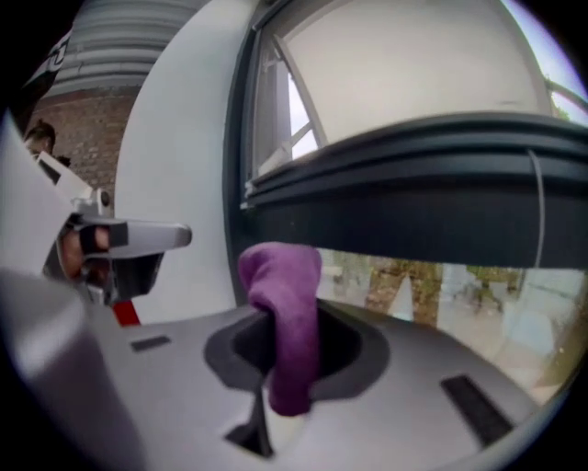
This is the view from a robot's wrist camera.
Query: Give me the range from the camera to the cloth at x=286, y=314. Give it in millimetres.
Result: roughly 83 millimetres
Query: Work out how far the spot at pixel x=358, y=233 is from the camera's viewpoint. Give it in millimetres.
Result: roughly 136 millimetres
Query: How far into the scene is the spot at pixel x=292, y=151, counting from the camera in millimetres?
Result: roughly 382 millimetres
